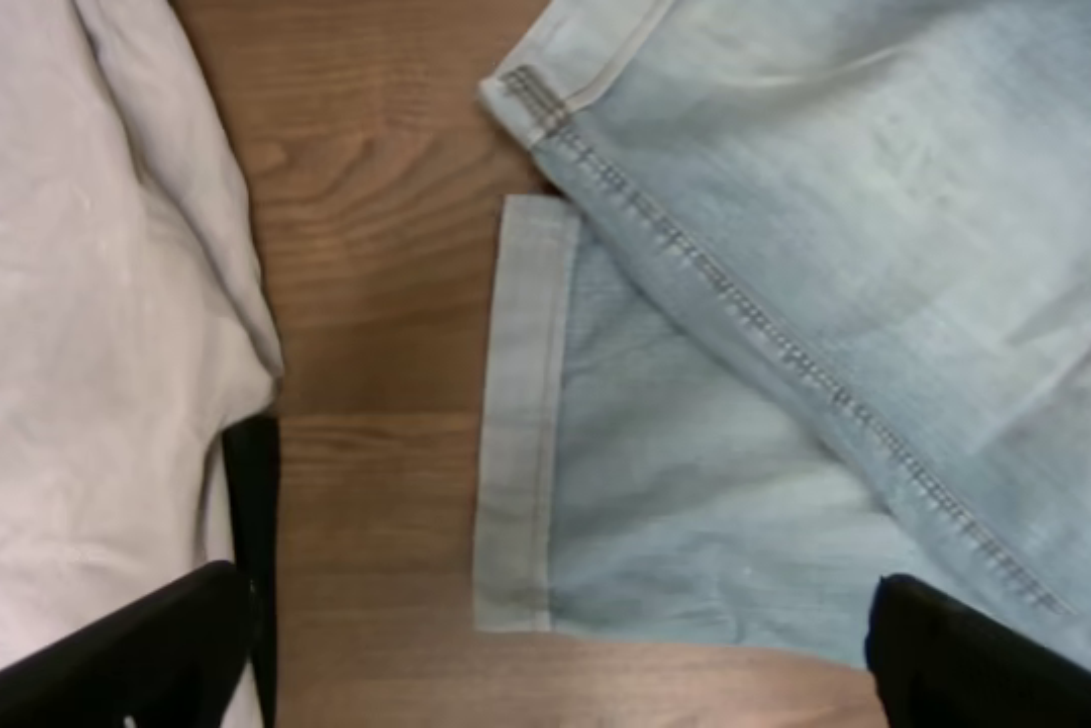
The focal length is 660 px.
- The cuffed hem at (518,405) less wide than 2 cm?
- no
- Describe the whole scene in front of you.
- A faded light blue denim garment with stitched hems lies on a brown wood-grain surface, filling much of the right side. On the left is a pale beige or pinkish piece of fabric with a strip of something black showing beside it. Two dark gripper fingers reach in from the bottom corners.
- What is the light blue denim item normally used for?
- It is normally worn as clothing.
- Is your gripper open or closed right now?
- It is open.
